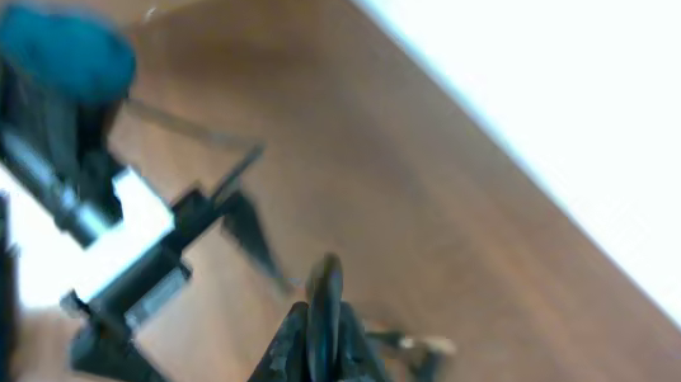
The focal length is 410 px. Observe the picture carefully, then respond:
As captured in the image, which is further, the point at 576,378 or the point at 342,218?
the point at 342,218

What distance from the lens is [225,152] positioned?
27.06 inches

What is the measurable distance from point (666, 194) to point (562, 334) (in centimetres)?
19.3

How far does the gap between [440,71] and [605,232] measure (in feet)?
1.159

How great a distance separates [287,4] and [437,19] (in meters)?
0.427

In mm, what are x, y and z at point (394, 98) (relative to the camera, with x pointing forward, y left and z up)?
(743, -96, 167)

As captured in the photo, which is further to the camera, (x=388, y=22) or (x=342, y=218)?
(x=388, y=22)

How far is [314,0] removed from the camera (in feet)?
3.074

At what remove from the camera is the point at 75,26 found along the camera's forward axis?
0.714ft

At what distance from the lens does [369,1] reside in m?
0.833

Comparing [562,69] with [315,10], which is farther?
[315,10]

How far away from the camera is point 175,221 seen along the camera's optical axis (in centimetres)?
26.0

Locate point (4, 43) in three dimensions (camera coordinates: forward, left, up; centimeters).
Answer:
(19.2, 16.6, 7.3)

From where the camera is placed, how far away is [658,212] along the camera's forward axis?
45.2cm

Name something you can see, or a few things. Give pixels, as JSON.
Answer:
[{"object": "black cable", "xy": [324, 298]}]

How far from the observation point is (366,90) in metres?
0.757

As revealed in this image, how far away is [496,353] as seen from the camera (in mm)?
494

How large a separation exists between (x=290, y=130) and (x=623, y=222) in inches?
19.32
